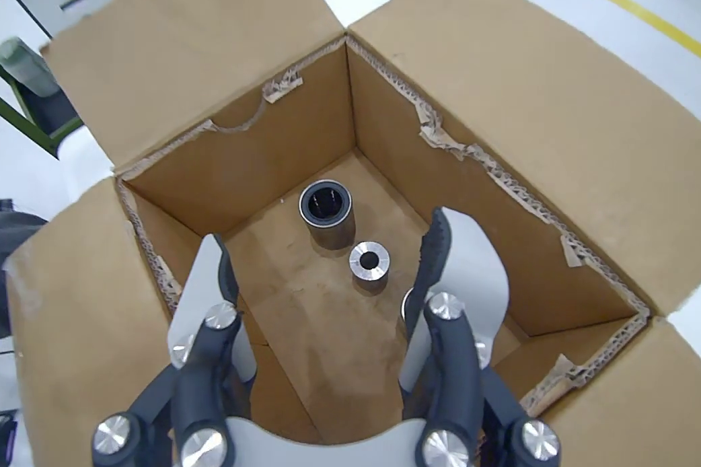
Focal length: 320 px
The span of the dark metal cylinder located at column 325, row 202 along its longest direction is 3.0 inches.
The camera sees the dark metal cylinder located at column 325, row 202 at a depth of 13.0 inches.
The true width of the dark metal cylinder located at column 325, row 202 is 1.9 inches.
